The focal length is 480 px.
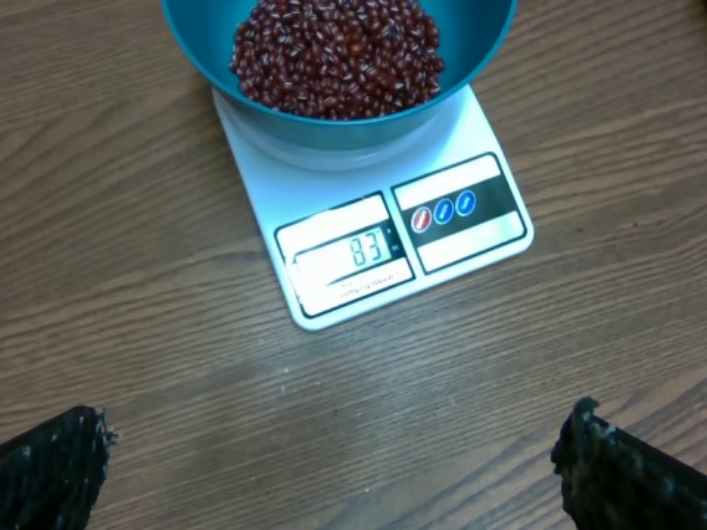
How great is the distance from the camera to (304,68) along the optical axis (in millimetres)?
264

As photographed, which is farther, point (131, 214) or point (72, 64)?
point (72, 64)

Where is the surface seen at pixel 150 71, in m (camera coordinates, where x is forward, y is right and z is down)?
(0.319, -0.138, -0.132)

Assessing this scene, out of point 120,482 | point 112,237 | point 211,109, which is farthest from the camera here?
point 211,109

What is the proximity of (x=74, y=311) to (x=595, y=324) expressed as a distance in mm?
313

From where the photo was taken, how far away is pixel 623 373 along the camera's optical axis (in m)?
0.285

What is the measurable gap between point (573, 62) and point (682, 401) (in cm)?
22.9

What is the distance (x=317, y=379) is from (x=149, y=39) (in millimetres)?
258

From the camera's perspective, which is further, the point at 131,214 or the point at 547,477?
the point at 131,214

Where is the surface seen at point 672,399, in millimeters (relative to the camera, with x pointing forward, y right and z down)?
(283, 187, 79)

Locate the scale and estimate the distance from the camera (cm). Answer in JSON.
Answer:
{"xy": [463, 220], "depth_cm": 28.4}

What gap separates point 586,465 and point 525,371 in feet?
0.667

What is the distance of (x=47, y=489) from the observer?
7.8cm

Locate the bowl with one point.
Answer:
(198, 46)

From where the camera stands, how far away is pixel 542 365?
0.933ft

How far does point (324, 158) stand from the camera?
10.28 inches

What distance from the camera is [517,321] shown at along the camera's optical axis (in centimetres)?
29.0

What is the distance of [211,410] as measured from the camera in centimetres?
27.0

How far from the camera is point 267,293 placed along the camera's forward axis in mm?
287
